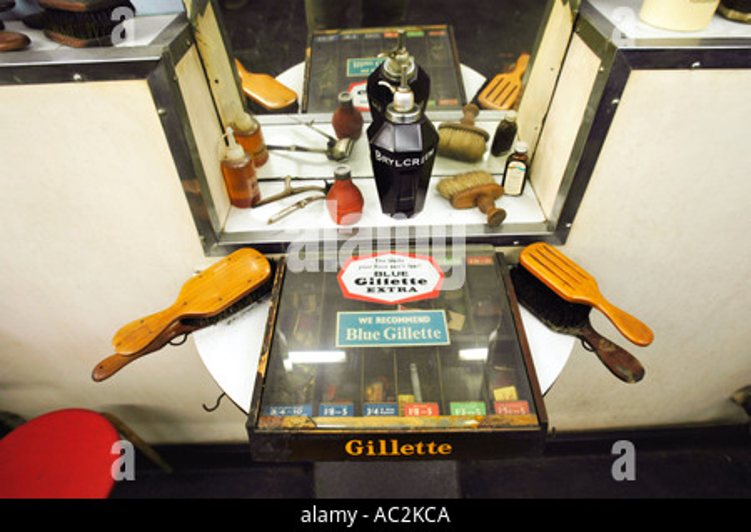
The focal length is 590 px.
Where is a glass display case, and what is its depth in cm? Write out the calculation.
Pixel: (394, 359)
Endpoints: (261, 366), (528, 356)
Span in pixels = √((528 - 261)² + (366 - 356)²) = 267 px
Actual span ≈ 34.9 cm
Depth = focal length · actual span / span in pixels = 590 · 34.9 / 267 = 77.1 cm
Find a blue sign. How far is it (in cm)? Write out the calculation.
Pixel: (393, 329)
Endpoints: (337, 329), (448, 327)
Span in pixels = √((448 - 337)² + (329 - 327)²) = 111 px
Actual span ≈ 14.8 cm
Depth = focal length · actual span / span in pixels = 590 · 14.8 / 111 = 78.7 cm
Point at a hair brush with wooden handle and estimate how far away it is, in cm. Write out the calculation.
Pixel: (579, 289)
Endpoints: (526, 247), (651, 342)
Span in pixels = √((651 - 526)² + (342 - 247)²) = 157 px
Actual span ≈ 22.1 cm
Depth = focal length · actual span / span in pixels = 590 · 22.1 / 157 = 83.1 cm
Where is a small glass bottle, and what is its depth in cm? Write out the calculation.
Pixel: (239, 174)
Endpoints: (227, 127), (247, 207)
Span in pixels = √((247 - 227)² + (207 - 127)²) = 82 px
Actual span ≈ 12.3 cm
Depth = focal length · actual span / span in pixels = 590 · 12.3 / 82 = 88.5 cm
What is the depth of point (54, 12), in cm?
70.8
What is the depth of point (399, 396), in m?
0.74
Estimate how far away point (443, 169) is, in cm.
96.4
